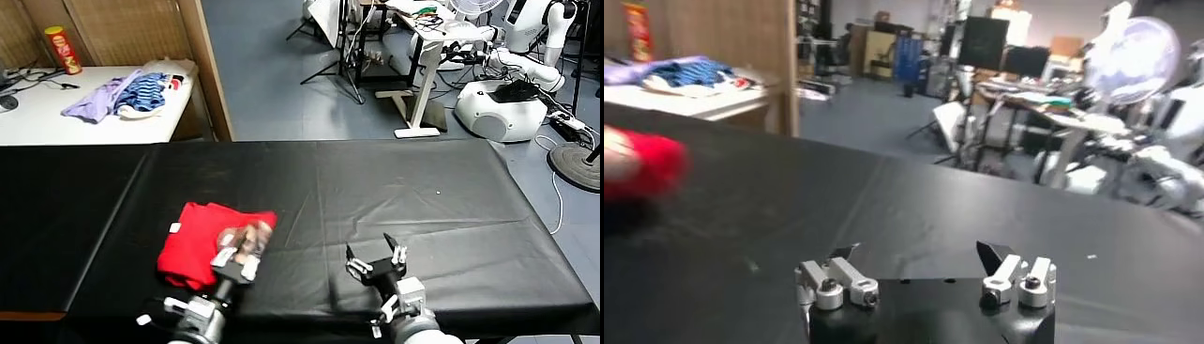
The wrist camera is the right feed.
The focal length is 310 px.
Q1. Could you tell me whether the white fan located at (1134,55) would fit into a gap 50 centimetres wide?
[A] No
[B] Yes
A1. [B]

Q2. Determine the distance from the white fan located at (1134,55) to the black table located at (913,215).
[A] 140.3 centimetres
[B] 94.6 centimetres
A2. [A]

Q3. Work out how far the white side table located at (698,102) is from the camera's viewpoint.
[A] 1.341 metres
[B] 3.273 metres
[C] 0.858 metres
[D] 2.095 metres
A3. [C]

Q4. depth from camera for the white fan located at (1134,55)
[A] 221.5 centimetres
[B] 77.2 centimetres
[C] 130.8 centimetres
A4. [C]

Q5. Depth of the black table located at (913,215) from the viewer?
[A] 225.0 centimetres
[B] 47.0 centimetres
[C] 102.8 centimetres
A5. [B]

